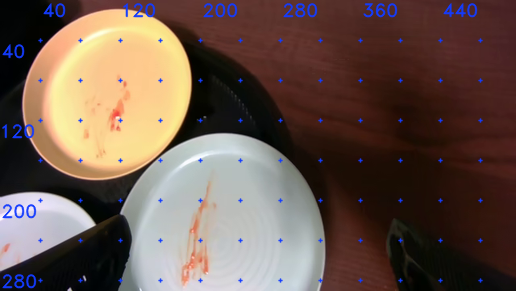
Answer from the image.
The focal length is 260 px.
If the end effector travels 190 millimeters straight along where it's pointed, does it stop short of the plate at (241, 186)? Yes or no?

no

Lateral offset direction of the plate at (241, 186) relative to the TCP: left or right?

Should be left.

